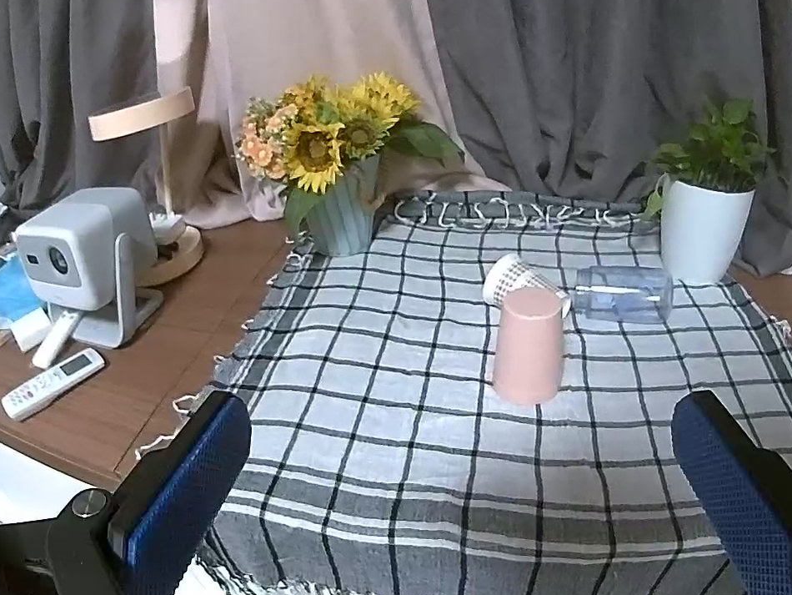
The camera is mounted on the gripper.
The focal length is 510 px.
Operator: How wide must the gripper open to fit around the pink cup at [529, 351]? Use inches.
Robot: approx. 2.6 inches
Operator: wondering how long the pink cup at [529, 351] is
Use inches.
Robot: approx. 4.8 inches
Operator: How distant is the white plant pot at [700, 223] from the houndstooth paper cup at [510, 264]? Use inches.
Robot: approx. 11.1 inches
Operator: hey which is further back, the pink cup at [529, 351] or the houndstooth paper cup at [510, 264]
Robot: the houndstooth paper cup
Operator: Along the viewing direction, how far away is the checked cloth? Use inches.
Robot: approx. 16.8 inches
